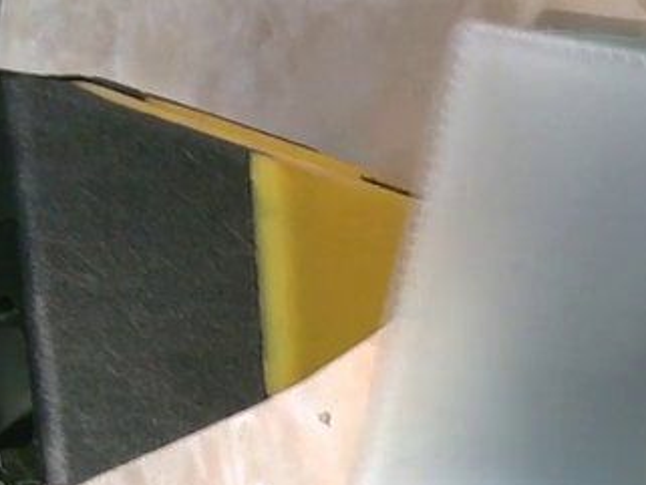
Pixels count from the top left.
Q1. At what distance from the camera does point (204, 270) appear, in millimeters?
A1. 115 mm

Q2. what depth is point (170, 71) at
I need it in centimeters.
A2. 28.7 cm

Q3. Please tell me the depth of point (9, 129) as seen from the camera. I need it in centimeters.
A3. 11.4 cm

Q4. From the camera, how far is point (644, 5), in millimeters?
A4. 120 mm

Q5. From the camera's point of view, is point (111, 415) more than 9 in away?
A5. No

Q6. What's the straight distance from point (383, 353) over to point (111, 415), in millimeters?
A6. 70 mm

